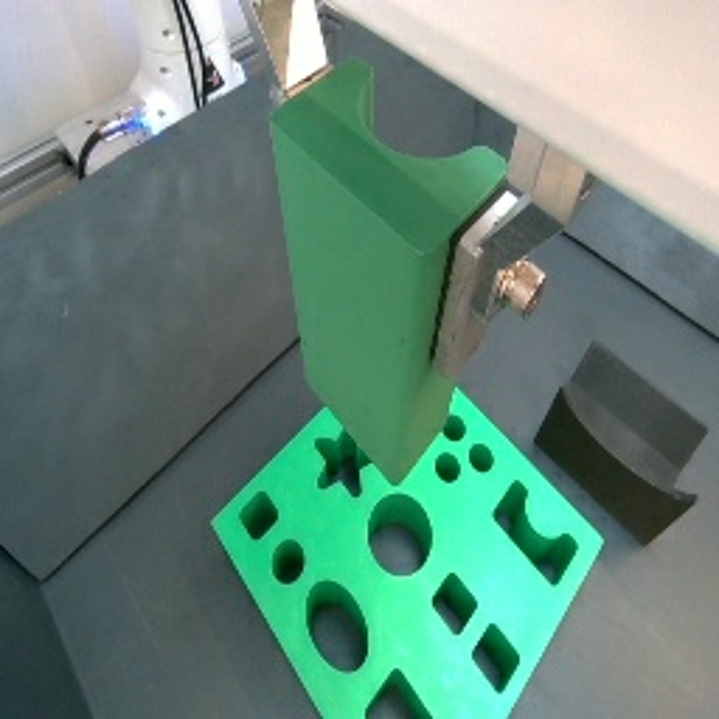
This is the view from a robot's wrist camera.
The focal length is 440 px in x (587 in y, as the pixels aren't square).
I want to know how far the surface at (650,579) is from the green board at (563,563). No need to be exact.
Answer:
4 inches
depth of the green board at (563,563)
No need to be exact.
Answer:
15 inches
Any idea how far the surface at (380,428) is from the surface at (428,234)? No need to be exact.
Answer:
3 inches
